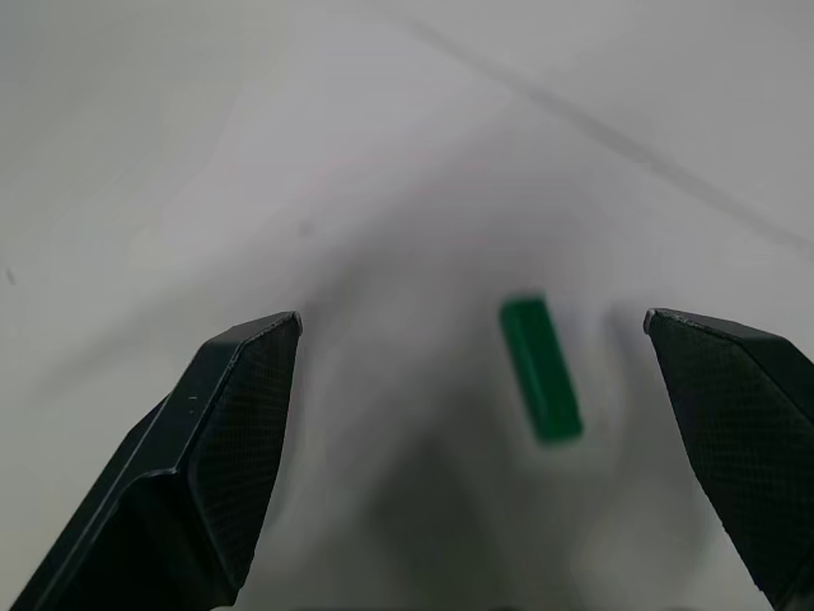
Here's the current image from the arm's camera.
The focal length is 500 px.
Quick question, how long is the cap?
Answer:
About 35 millimetres
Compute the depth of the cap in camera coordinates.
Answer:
About 114 millimetres
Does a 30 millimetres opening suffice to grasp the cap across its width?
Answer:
Yes
